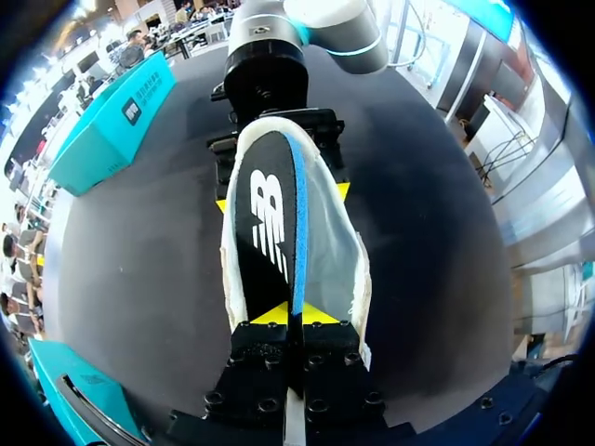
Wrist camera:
- the point at <138, 196> distance from viewpoint: 25 cm.
- the point at <177, 194> distance from viewpoint: 24 cm.
- the point at <180, 98> distance from viewpoint: 35 cm.
- the point at <315, 356> distance from viewpoint: 7 cm.
- the point at <189, 330> distance from viewpoint: 18 cm.
- the point at <355, 363> distance from viewpoint: 6 cm.
- sensor-to-point at <373, 182> distance: 23 cm.
